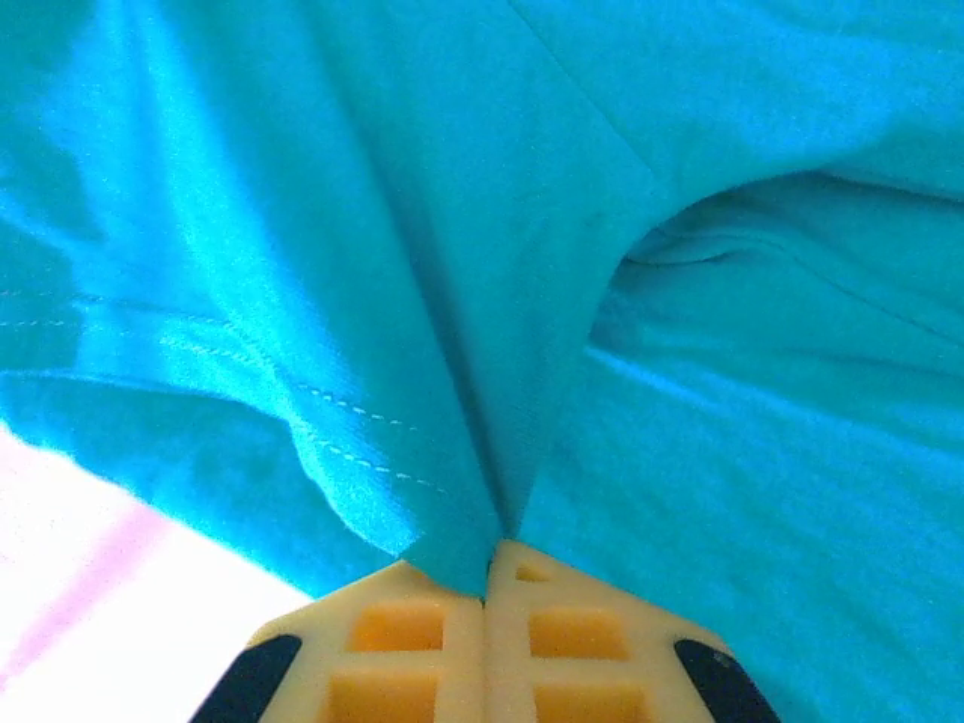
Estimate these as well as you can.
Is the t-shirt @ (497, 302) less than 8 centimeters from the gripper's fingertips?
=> yes
